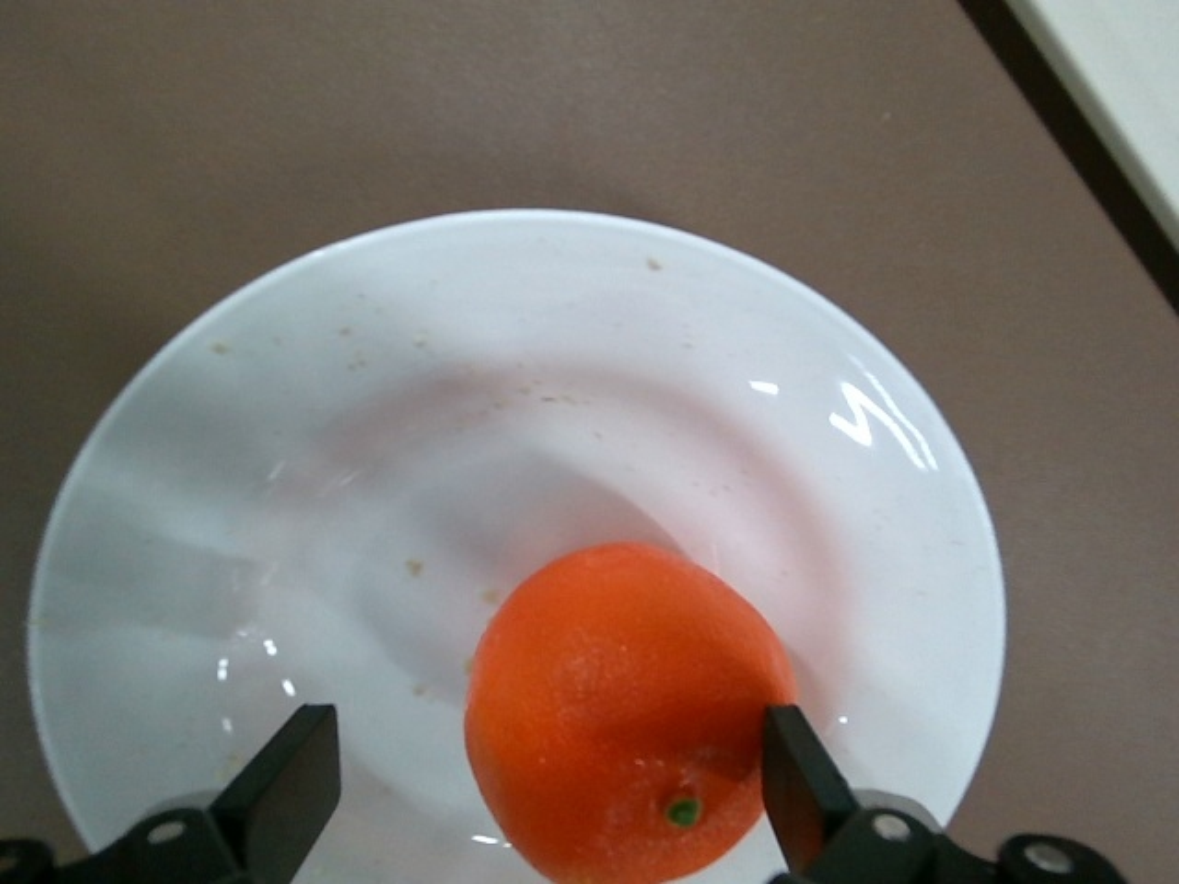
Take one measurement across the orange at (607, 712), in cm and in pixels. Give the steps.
Actual span: about 6.1 cm
Opposite edges: (466, 712), (765, 712)
Apparent span = 765 - 466 = 299 px
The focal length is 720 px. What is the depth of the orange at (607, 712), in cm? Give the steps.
Distance from the camera = focal length * actual span / apparent span = 720 * 6.1 / 299 = 14.7 cm
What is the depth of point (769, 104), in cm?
16.6
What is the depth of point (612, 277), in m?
0.146
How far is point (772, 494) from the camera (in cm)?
16.9
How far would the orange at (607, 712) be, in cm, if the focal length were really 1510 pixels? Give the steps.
Distance from the camera = focal length * actual span / apparent span = 1510 * 6.1 / 299 = 30.8 cm
